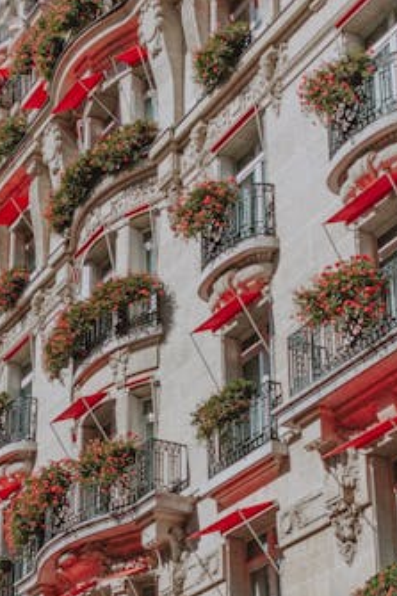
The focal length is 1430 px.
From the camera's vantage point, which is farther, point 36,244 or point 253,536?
point 36,244

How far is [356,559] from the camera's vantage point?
57.4 feet

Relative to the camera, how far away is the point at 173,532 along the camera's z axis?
2155 cm

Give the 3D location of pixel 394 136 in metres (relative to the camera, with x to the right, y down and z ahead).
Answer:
(2.53, -2.08, 18.90)

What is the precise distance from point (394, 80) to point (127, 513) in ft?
25.0

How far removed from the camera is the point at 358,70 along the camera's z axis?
19.9 metres

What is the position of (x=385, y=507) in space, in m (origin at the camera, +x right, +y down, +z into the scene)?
(2.31, 2.59, 17.60)

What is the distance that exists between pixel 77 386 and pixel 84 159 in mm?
4563

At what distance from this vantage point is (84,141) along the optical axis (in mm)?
28360

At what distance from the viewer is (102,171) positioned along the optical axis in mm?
26669

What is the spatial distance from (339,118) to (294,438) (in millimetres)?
4438

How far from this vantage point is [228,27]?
24.2 meters

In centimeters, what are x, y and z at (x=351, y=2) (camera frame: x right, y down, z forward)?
(218, -419, 2101)

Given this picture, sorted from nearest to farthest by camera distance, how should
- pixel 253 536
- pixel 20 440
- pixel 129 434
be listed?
pixel 253 536
pixel 129 434
pixel 20 440

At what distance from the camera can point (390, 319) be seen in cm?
1775

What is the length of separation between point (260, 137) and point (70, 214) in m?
5.93

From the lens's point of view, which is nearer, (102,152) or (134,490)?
(134,490)

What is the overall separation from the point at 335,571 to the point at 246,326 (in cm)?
535

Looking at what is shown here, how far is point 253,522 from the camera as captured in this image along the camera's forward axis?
19948mm

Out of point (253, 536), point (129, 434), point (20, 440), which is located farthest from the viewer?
point (20, 440)

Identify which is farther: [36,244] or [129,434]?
[36,244]

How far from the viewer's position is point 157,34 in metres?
26.1

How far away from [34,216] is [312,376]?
12569mm
